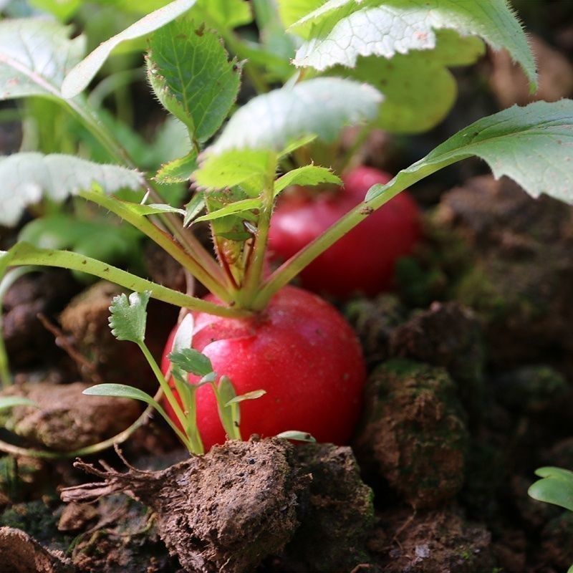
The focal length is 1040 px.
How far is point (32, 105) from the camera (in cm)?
23.4
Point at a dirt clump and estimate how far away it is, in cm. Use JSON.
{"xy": [413, 432], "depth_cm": 17.9}
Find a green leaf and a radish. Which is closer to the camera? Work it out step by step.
Green leaf: at (299, 114), depth ~ 13.6 cm
Radish: at (282, 368), depth ~ 17.5 cm
Compare the depths: 13.6 < 17.5
Answer: green leaf
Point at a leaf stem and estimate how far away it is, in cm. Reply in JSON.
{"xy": [329, 239], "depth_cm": 17.6}
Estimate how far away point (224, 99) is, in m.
0.172
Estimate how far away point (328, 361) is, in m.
0.179
